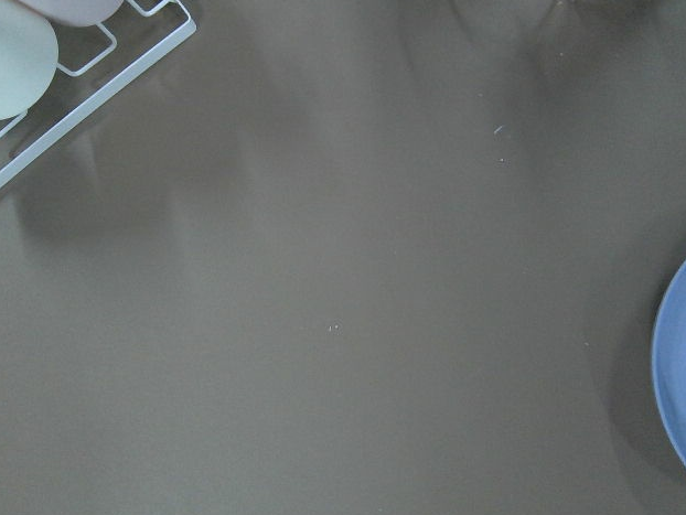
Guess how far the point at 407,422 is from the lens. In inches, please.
about 14.1in
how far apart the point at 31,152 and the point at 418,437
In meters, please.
about 0.354m
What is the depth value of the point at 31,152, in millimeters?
about 387mm
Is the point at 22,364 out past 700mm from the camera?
no
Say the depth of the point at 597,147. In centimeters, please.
about 37.3cm
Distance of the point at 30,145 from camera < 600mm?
yes
